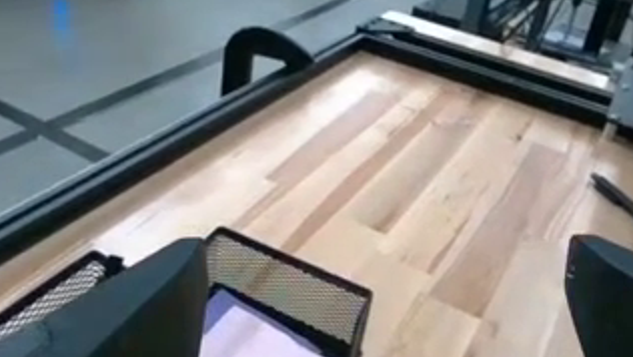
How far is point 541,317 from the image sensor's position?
1.460 feet

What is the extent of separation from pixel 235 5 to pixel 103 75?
1.130m

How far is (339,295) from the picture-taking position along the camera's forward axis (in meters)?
0.373

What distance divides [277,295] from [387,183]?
20.4cm

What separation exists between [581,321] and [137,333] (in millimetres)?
67

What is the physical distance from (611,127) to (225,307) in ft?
1.641

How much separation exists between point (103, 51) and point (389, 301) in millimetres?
2695

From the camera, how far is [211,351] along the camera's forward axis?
36.5 cm

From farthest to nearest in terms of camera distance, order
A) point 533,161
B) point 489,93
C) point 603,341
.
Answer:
point 489,93
point 533,161
point 603,341

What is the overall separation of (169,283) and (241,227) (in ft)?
1.338

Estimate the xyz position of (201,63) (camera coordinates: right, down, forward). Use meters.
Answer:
(-0.504, -0.508, 2.863)

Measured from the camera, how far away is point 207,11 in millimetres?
3447

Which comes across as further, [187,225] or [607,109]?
[607,109]

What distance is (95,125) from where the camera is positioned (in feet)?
7.604

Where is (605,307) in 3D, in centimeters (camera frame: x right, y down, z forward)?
(4.2, 1.9, 9.3)

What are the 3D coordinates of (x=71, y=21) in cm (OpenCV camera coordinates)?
(-117.1, -75.4, 311.5)

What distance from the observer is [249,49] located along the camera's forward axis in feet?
2.373

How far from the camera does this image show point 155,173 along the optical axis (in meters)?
0.540

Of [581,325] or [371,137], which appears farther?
[371,137]

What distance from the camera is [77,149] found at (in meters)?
2.163

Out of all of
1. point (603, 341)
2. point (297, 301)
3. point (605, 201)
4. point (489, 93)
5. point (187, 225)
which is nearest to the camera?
point (603, 341)

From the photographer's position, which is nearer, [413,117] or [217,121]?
[217,121]

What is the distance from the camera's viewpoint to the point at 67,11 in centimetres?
320.9
